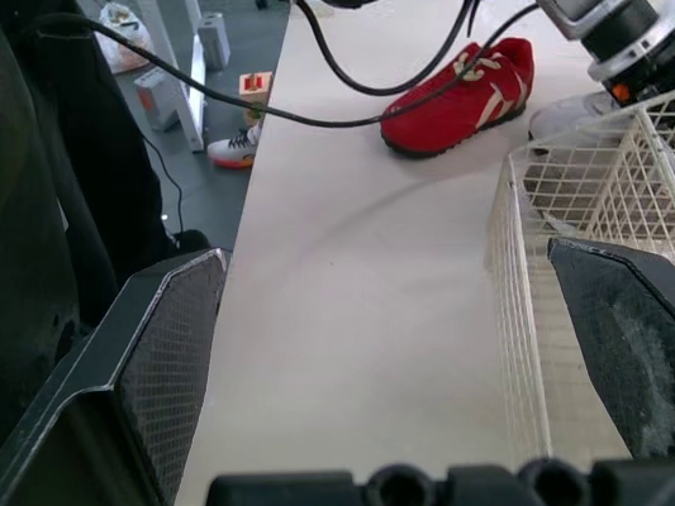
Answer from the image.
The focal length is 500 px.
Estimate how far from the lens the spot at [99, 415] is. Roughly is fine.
Estimated at 6 centimeters.

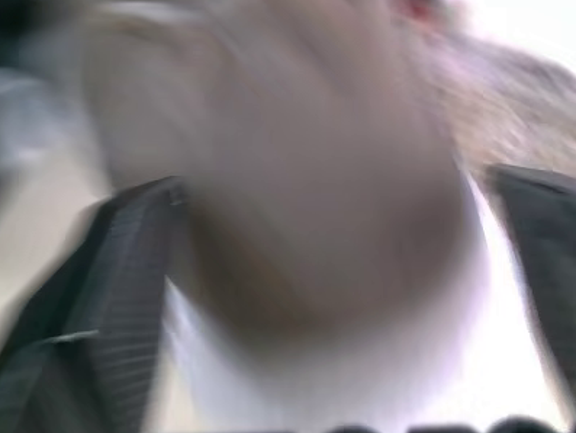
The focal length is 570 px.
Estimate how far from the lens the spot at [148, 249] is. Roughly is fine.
Estimated at 8 centimeters.

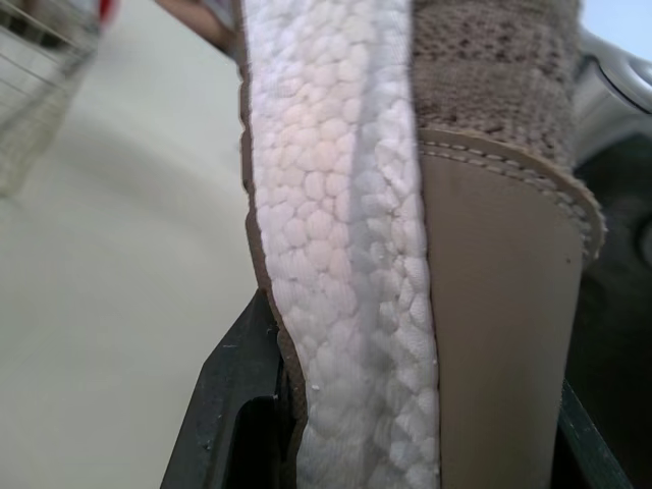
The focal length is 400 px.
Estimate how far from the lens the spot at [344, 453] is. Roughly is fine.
Estimated at 6 centimeters.

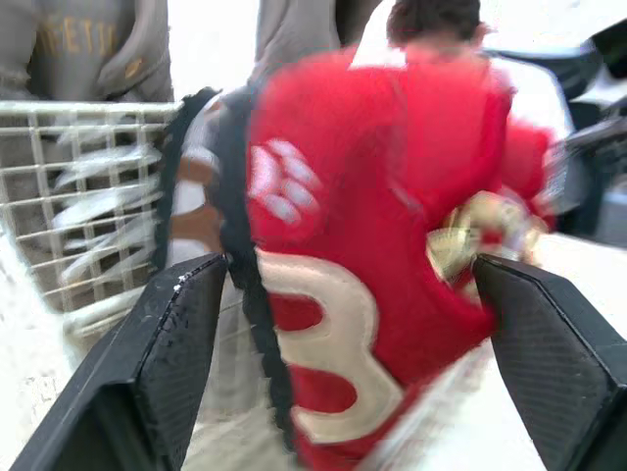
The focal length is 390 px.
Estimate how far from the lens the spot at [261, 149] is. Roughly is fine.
Estimated at 9 centimeters.

